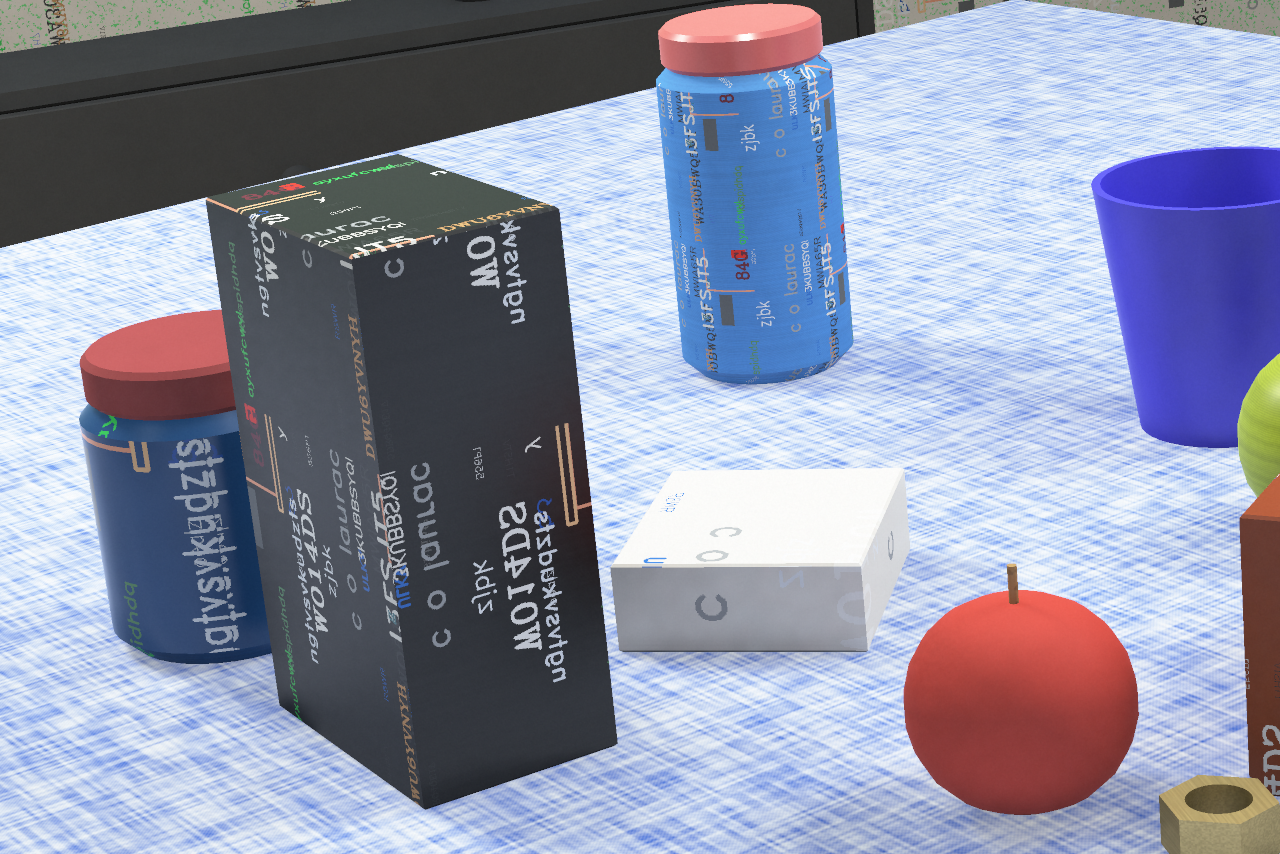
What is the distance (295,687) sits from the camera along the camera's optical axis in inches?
34.87

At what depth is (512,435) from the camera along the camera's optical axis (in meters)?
0.81

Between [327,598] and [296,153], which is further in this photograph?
[296,153]

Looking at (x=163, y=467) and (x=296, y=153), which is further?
(x=296, y=153)

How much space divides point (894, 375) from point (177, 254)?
420mm

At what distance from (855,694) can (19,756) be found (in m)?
0.24

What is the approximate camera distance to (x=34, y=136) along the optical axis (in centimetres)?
211.5

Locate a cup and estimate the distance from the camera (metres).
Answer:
[1194,282], 1.009 metres

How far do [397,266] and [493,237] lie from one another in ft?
0.09

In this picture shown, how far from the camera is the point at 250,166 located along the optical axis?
7.108 ft

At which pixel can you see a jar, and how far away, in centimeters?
(754, 193), 112.0 centimeters

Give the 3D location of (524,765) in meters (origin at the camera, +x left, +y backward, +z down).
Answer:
(0.031, -0.837, 0.092)

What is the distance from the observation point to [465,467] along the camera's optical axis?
806mm

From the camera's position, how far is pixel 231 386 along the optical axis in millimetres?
912

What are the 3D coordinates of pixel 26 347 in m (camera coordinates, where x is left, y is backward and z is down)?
(0.259, -1.297, -0.034)

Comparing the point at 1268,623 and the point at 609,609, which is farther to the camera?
the point at 609,609

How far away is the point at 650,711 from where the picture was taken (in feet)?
2.86

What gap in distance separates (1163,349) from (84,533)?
37.5 centimetres

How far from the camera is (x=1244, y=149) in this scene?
1.07 metres
